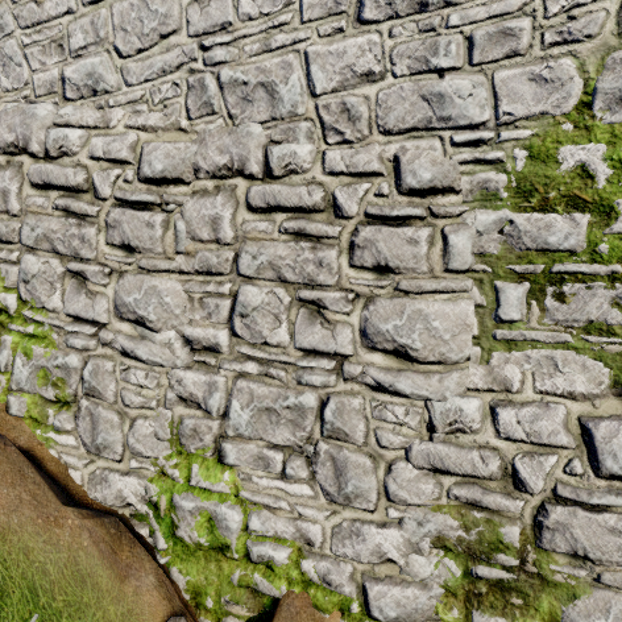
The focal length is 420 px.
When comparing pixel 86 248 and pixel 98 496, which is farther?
pixel 98 496

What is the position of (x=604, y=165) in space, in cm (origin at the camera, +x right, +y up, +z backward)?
(206, 105, -310)

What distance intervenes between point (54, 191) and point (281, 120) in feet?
8.80

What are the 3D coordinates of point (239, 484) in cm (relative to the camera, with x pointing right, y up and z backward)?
(-76, -174, -445)

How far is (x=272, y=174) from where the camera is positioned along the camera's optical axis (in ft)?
12.3

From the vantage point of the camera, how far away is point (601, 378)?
363 centimetres

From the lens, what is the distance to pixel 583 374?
3.67m

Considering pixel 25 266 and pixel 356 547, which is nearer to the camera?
pixel 356 547

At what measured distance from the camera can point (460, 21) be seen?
9.98 feet

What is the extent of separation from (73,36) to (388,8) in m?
3.45

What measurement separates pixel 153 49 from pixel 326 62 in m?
1.86

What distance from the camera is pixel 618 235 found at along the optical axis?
323 centimetres

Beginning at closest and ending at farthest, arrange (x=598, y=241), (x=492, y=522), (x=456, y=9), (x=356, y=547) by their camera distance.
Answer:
(x=456, y=9) < (x=598, y=241) < (x=492, y=522) < (x=356, y=547)

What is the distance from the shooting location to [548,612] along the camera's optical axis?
3.95 metres

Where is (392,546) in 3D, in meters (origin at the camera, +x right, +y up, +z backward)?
(0.69, -2.07, -4.09)

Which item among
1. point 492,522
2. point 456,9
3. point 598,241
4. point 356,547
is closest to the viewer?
point 456,9

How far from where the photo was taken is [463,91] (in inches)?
126

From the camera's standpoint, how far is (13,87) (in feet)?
15.4

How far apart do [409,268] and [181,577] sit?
4036 mm

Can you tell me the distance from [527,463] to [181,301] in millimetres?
3384

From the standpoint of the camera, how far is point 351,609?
4269 mm

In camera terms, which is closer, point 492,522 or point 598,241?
point 598,241

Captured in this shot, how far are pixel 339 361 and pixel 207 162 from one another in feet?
7.44
